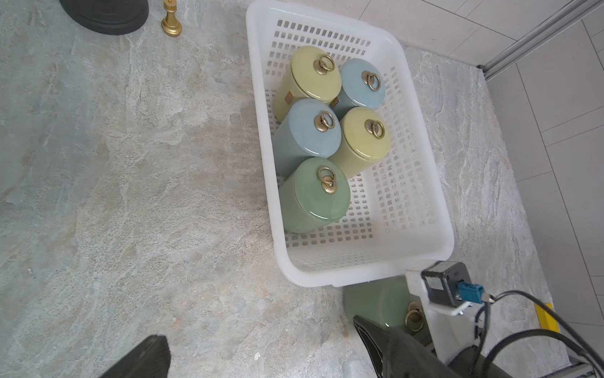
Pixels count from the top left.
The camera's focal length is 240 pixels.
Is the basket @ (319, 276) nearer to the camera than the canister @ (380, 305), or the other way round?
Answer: the basket
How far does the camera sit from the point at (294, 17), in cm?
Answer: approx. 34.9 centimetres
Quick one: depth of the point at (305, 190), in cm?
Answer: approx. 28.4 centimetres
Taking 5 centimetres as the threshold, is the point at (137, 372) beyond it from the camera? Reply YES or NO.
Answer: YES
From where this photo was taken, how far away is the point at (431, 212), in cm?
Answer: approx. 35.2 centimetres
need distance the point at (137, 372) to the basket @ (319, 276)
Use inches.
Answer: approx. 7.8 inches
